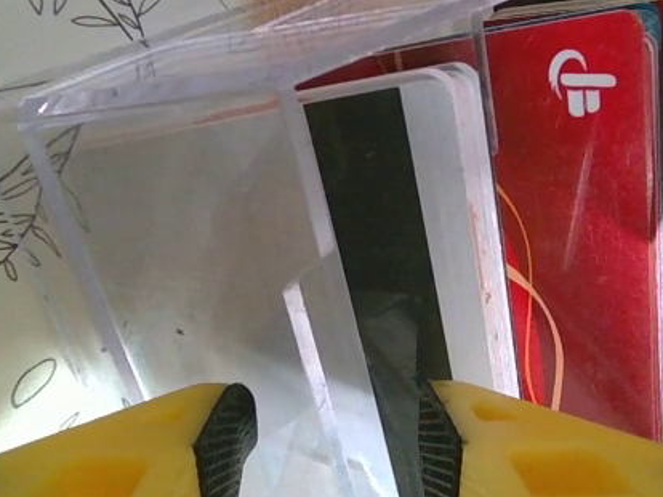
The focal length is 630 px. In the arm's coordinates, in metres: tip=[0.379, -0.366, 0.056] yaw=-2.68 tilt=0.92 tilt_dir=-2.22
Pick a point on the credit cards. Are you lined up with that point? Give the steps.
Credit cards: pixel (585, 212)
Spot straight below the gripper: (326, 407)
Offset right in the picture ≈ 0.037 m
Offset up in the picture ≈ 0.027 m
Picture right, in the arm's axes = (cos(yaw), sin(yaw)) = (cos(-2.68), sin(-2.68)) = (-0.895, -0.445)
Picture up, in the arm's axes = (-sin(yaw), cos(yaw)) = (0.445, -0.895)
Move = offset right × picture right + offset up × picture up = 0.037 × (-0.895, -0.445) + 0.027 × (0.445, -0.895) = (-0.021, -0.041) m
Target = tip + move = (0.379, -0.366) + (-0.021, -0.041) = (0.358, -0.407) m
Distance to move = √((-0.021)² + (-0.041)²) = 0.046 m
Lined up (within 0.02 m)? 0.046 ≥ 0.02, so no
